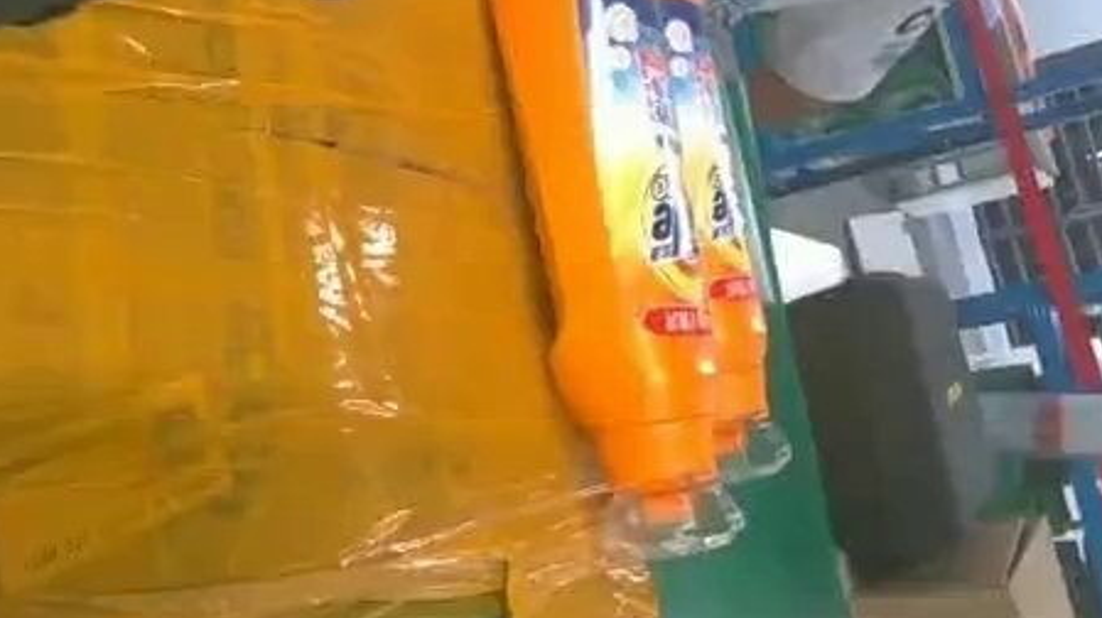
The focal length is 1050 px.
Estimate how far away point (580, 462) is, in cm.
50.1
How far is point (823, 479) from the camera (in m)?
0.823
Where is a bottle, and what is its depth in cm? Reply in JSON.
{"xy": [577, 13], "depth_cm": 49.5}
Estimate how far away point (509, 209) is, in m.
0.501
